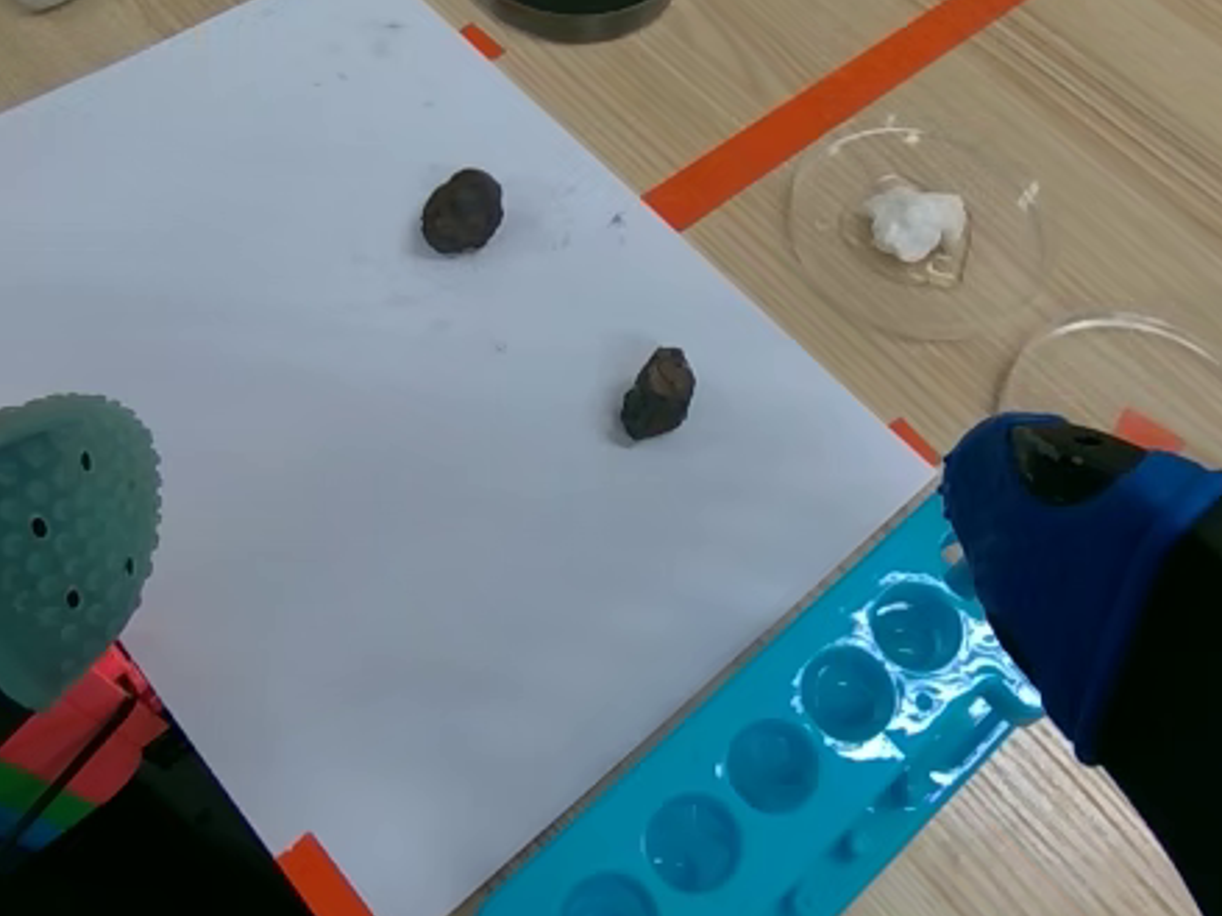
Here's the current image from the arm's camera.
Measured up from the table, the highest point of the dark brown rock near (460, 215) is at 2.0 centimeters.
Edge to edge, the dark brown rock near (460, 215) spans 2.8 centimeters.
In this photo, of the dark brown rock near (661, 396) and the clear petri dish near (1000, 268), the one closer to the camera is the dark brown rock.
